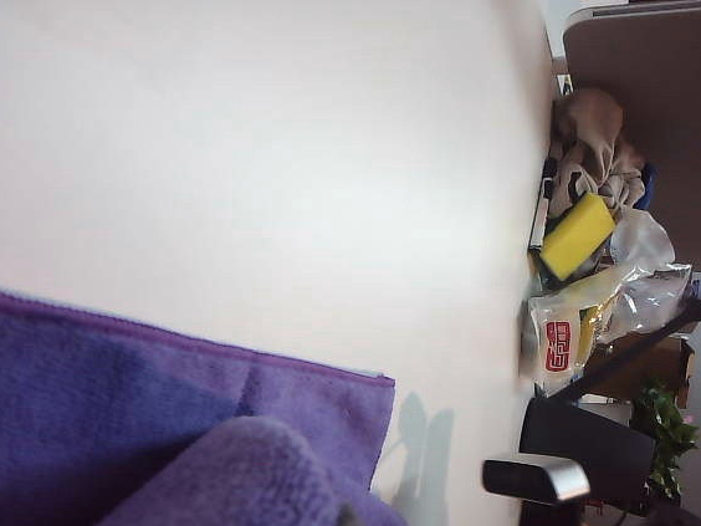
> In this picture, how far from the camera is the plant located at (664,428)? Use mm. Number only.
1414
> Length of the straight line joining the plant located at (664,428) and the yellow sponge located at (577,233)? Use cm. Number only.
90.5
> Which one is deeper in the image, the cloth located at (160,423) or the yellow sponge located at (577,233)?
yellow sponge
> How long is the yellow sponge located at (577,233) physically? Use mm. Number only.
111
